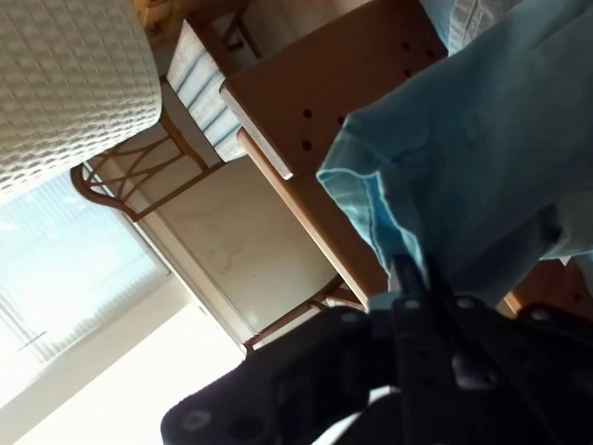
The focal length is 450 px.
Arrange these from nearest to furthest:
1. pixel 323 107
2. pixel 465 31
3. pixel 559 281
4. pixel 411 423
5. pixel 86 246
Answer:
pixel 411 423
pixel 465 31
pixel 323 107
pixel 559 281
pixel 86 246

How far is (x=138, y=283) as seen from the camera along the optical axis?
222.7 centimetres

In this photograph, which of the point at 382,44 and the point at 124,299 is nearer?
the point at 382,44

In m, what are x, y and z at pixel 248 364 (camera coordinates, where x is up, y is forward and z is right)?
(-0.032, 0.102, -0.011)

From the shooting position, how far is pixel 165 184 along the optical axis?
7.352 feet

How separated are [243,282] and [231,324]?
21.9 cm

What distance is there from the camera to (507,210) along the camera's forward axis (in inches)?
6.58

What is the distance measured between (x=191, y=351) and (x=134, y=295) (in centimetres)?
38.7

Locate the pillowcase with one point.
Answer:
[491,141]

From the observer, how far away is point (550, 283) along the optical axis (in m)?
0.677

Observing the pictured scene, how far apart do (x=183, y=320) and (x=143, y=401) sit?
0.398 metres

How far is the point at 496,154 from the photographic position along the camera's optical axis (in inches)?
6.53

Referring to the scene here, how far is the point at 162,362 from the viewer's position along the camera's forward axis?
2214 mm

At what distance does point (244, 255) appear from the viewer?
2.366 metres

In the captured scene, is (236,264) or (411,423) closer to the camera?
(411,423)

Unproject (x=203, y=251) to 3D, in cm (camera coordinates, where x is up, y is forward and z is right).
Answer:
(-14.6, 229.7, -45.8)

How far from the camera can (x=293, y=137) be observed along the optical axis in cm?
56.0

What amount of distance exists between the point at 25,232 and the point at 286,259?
118.1cm
